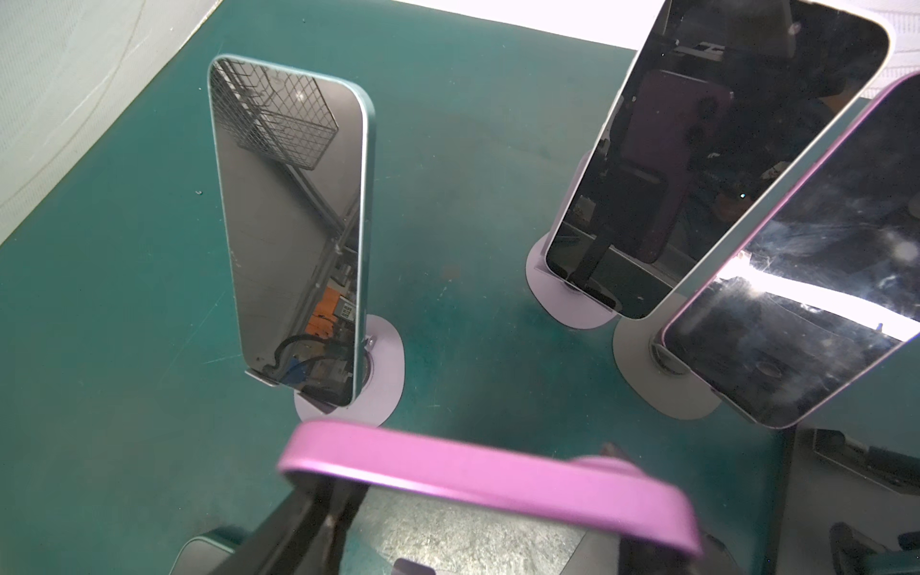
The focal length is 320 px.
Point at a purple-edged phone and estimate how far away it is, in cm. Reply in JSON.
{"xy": [404, 504], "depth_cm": 21.2}
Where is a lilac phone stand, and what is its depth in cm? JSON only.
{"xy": [375, 402], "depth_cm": 23.5}
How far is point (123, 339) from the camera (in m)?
0.262
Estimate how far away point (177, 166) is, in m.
0.326
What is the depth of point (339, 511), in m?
0.066
